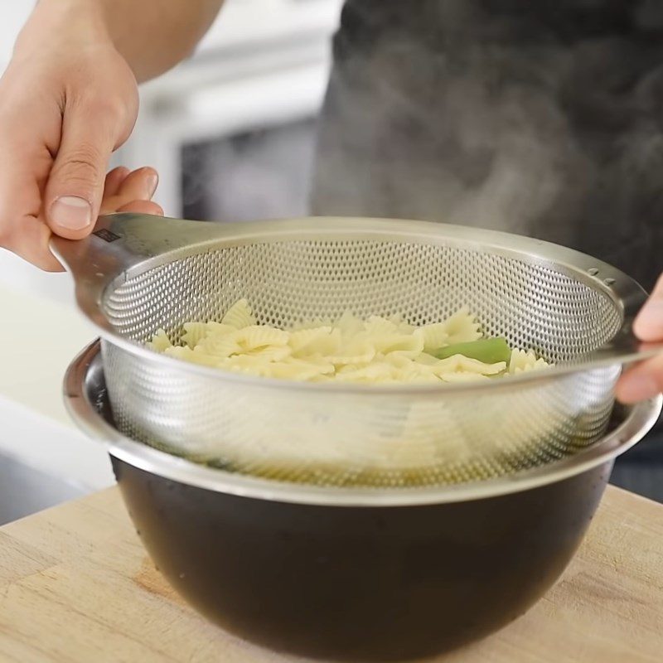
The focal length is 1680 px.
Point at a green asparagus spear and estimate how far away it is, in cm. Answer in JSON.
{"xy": [478, 350], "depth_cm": 68.9}
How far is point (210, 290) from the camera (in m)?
0.73
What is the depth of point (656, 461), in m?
0.89
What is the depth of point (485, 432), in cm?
58.4
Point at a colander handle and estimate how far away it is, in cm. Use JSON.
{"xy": [128, 251], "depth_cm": 68.5}
